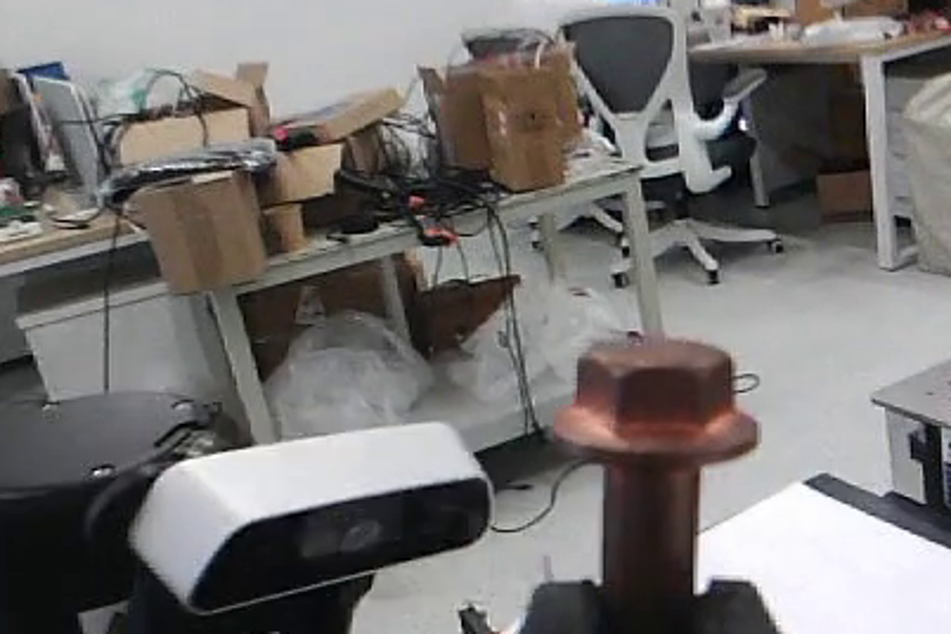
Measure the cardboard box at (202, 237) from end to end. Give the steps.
Actual span ≈ 21.9 cm
Opposite edges: (190, 180), (214, 287)
Span in the image = √((214 - 190)² + (287 - 180)²) = 110 px
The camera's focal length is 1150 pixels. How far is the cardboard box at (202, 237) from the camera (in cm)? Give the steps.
Distance from the camera = focal length · actual span / span in the image = 1150 · 21.9 / 110 = 229.0 cm
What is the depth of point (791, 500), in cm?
94.4
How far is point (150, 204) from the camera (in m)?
2.320
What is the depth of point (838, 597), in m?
0.802
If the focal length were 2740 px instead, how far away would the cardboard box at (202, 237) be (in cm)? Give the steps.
Distance from the camera = focal length · actual span / span in the image = 2740 · 21.9 / 110 = 545.5 cm
